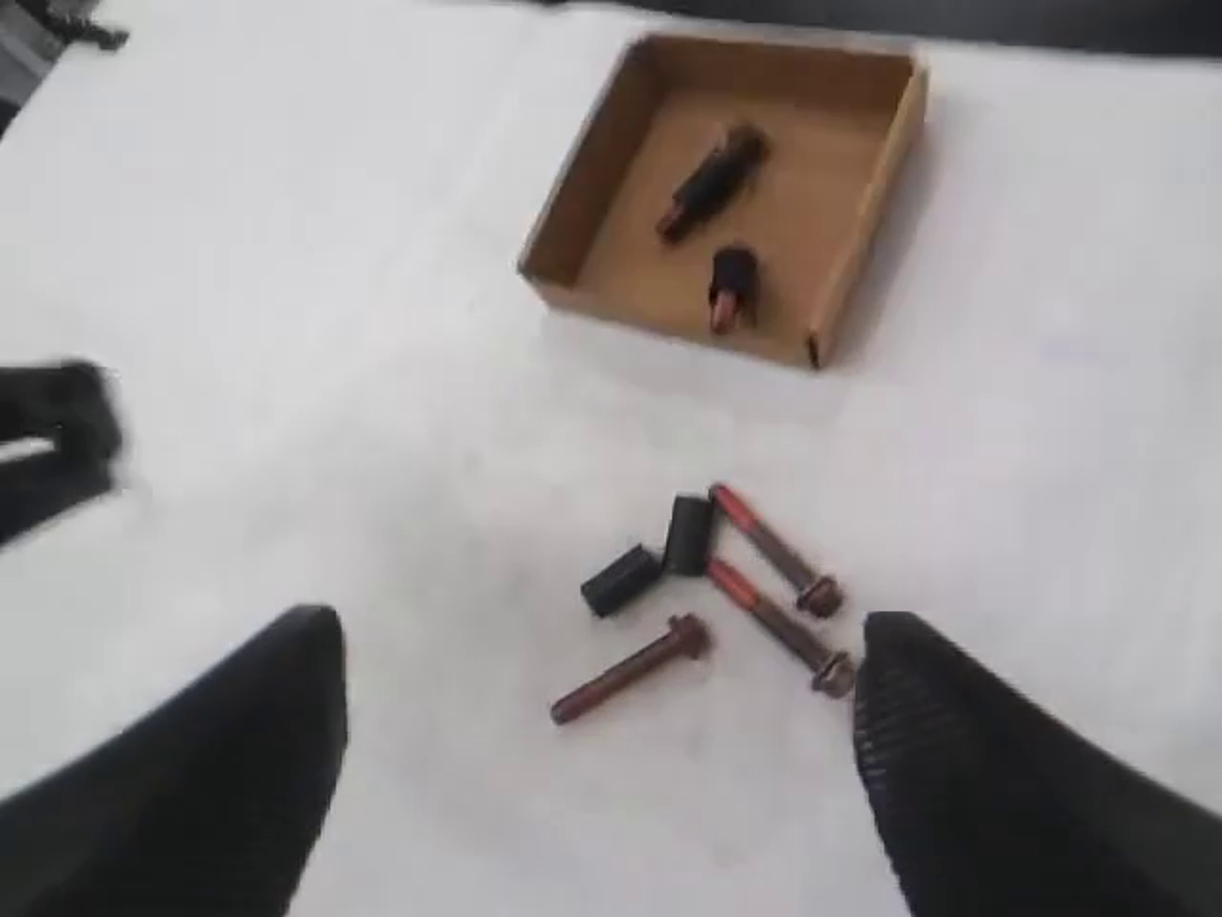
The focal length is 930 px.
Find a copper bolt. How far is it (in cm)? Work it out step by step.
Pixel: (690, 635)
Edge pixels: (556, 701), (705, 627)
Apparent size = sqrt((705 - 556)^2 + (701 - 627)^2) = 166 px
Physical size ≈ 7.3 cm
Depth = focal length * physical size / apparent size = 930 * 7.3 / 166 = 40.9 cm
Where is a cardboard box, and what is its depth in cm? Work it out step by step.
Pixel: (842, 113)
Edge pixels: (664, 333), (779, 44)
Apparent size = sqrt((779 - 664)^2 + (333 - 44)^2) = 311 px
Physical size ≈ 15.8 cm
Depth = focal length * physical size / apparent size = 930 * 15.8 / 311 = 47.2 cm
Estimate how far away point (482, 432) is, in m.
0.47
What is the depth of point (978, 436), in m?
0.39
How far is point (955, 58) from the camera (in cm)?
46.8
